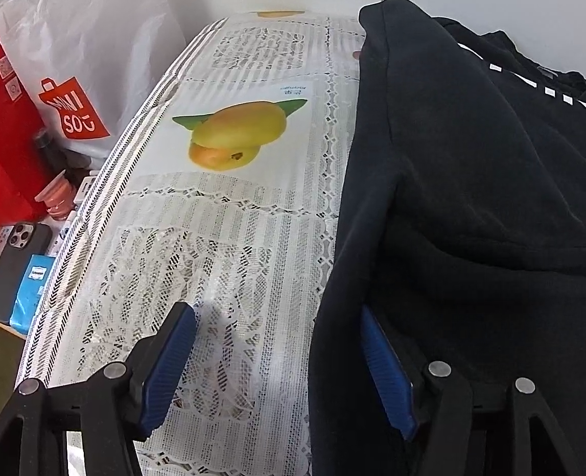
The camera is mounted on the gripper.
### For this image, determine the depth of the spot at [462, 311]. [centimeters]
about 12.0cm

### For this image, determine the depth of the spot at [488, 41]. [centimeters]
about 26.3cm

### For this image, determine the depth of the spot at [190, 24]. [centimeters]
about 32.8cm

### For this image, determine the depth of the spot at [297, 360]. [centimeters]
about 11.6cm

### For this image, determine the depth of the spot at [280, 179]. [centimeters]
about 16.2cm

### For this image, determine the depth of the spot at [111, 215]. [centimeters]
about 14.8cm

